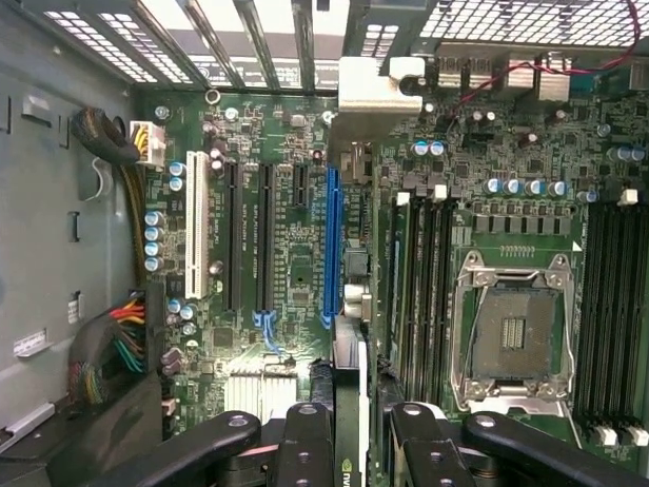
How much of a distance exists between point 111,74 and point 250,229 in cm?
11.2

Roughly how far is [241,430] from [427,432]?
0.042 m

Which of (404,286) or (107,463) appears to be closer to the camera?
(107,463)

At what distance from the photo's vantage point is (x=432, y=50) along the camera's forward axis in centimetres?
22.5

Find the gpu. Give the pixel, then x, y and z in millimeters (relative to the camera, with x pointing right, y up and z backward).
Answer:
(349, 411), at (8, -53, -130)

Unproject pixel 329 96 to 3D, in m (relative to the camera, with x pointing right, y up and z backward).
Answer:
(0.003, 0.089, -0.251)

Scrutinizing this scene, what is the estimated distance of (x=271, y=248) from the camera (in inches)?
9.85

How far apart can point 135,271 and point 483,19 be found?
23.4 cm

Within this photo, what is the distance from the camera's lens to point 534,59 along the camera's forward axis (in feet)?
0.736

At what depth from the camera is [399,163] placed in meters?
0.253

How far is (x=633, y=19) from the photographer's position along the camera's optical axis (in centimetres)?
14.9

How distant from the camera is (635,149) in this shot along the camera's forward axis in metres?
0.247

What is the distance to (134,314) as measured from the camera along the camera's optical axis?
0.226 metres

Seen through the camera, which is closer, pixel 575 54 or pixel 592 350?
pixel 575 54

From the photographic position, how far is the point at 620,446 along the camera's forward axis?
0.266m

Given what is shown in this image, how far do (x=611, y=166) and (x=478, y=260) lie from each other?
10.2cm

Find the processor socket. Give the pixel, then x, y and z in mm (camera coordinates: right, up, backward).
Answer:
(517, 344), at (122, -64, -259)

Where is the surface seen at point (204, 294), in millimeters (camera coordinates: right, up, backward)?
(-72, -31, -250)

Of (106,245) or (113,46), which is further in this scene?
(106,245)
